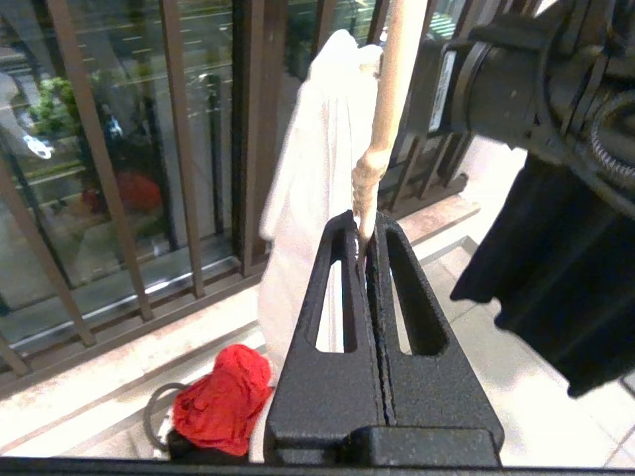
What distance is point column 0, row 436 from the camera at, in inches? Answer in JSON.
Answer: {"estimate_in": 34.5}
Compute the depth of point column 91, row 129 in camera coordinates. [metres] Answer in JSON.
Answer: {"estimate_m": 0.656}
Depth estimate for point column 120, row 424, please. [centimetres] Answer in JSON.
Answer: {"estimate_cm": 107.9}
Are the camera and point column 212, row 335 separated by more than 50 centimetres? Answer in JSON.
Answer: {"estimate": true}
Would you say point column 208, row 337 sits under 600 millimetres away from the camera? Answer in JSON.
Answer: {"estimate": false}
